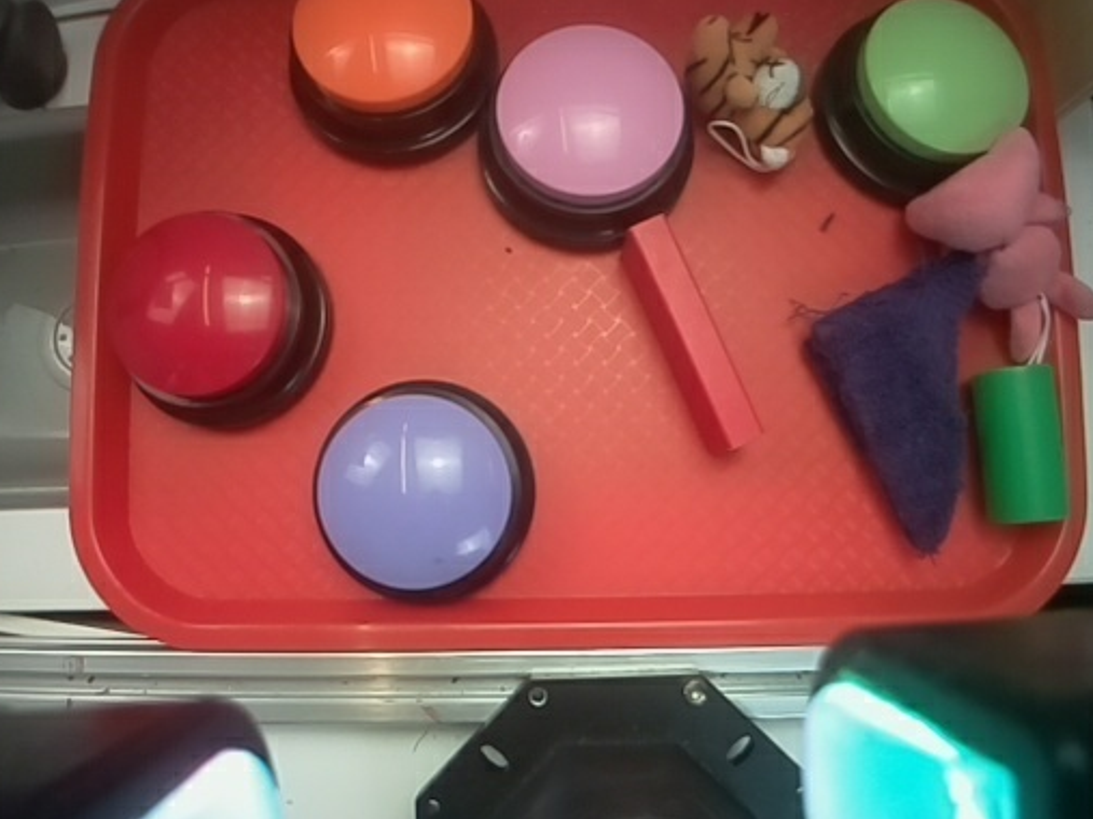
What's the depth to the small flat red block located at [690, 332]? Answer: 26.0 centimeters
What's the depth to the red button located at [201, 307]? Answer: 25.6 centimeters
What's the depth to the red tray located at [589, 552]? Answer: 28.7 centimeters
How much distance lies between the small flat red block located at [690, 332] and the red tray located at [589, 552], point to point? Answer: 9.4 centimeters
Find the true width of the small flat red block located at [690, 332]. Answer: 2.1 centimeters
